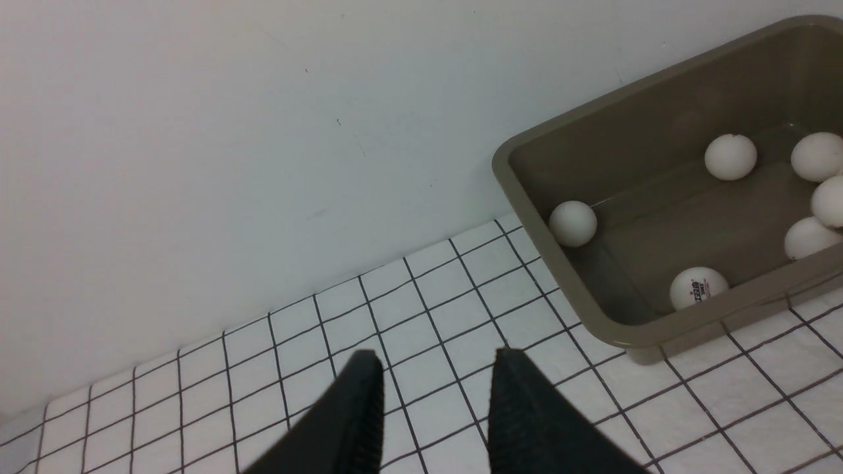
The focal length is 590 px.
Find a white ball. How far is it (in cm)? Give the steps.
Position in the image: (571, 224)
Endpoints: (561, 203), (585, 243)
Apparent size = √((585 - 561)² + (243 - 203)²) = 47 px
Actual size ≈ 3.9 cm
Depth = focal length · actual size / apparent size = 590 · 3.9 / 47 = 49.0 cm
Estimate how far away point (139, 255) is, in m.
0.509
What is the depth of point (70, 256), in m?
0.492
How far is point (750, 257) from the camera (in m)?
0.469
